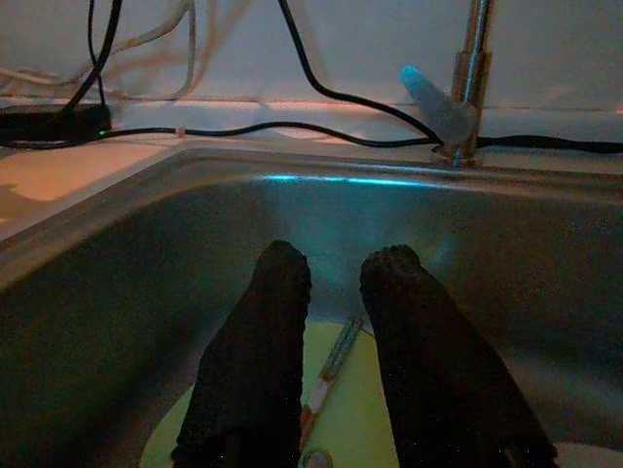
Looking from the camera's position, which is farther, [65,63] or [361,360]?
[65,63]

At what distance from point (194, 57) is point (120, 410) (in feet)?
1.162

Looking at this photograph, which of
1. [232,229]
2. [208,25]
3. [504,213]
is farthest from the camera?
[208,25]

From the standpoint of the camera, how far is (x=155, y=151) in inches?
15.87

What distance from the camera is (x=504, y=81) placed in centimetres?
35.1

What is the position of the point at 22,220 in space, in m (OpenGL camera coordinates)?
(-0.200, 0.007, -0.269)

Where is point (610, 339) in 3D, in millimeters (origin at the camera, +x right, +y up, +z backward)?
(227, -82, -291)

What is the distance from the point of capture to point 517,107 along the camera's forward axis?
35.8 cm

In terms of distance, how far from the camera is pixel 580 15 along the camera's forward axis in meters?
0.312

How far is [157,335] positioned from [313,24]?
12.55 inches

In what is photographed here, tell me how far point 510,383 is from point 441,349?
0.46 inches

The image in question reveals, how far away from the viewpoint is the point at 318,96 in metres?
0.406

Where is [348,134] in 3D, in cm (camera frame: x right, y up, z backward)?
(3.8, 9.9, -39.5)

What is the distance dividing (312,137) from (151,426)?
0.297 metres

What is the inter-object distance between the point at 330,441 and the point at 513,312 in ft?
0.589

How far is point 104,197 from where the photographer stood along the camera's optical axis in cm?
30.5

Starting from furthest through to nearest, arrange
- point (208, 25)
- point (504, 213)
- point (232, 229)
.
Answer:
point (208, 25) > point (232, 229) > point (504, 213)

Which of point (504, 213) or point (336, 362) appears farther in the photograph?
point (336, 362)

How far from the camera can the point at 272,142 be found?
1.343 ft

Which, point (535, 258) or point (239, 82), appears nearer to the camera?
point (535, 258)

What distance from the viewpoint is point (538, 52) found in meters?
0.332

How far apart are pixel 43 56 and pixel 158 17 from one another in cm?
17.1

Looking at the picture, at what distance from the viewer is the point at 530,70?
341mm
